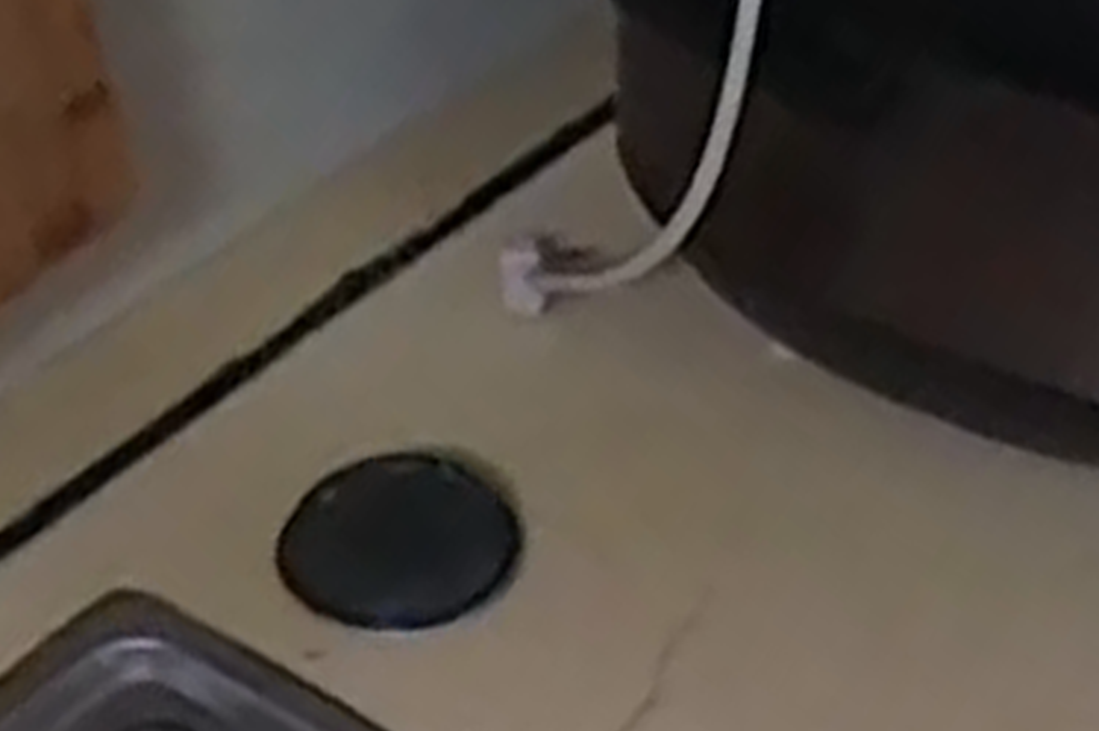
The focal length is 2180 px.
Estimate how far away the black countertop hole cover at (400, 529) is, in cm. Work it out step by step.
Edge pixels: (276, 541), (524, 540)
Physical size ≈ 8.7 cm
Apparent size = √((524 - 276)² + (541 - 540)²) = 248 px
Depth = focal length · physical size / apparent size = 2180 · 8.7 / 248 = 76.5 cm
